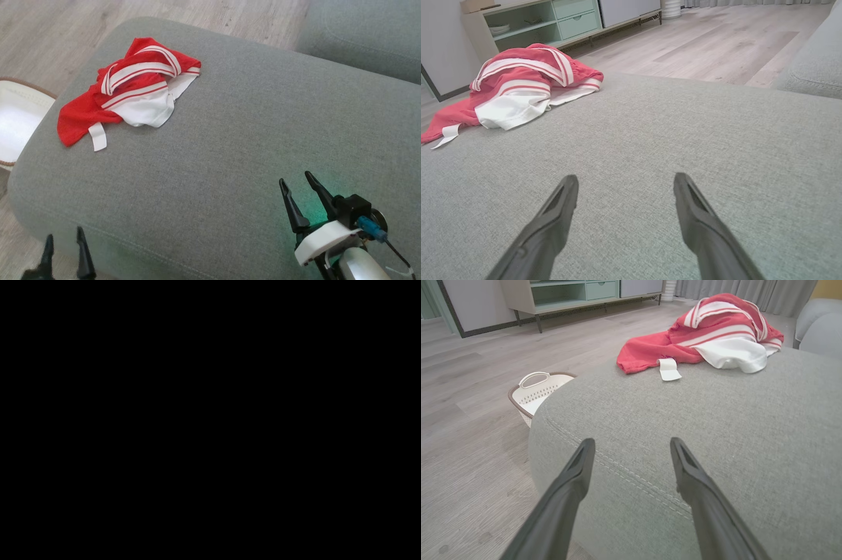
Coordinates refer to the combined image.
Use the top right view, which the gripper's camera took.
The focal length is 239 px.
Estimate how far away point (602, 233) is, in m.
0.16
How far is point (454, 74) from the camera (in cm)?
177.0
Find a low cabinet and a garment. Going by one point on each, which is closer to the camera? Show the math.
Low cabinet: pixel (564, 12), depth ≈ 188.5 cm
Garment: pixel (520, 90), depth ≈ 34.5 cm
Depths: 34.5 < 188.5
Answer: garment
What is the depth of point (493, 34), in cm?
168.7
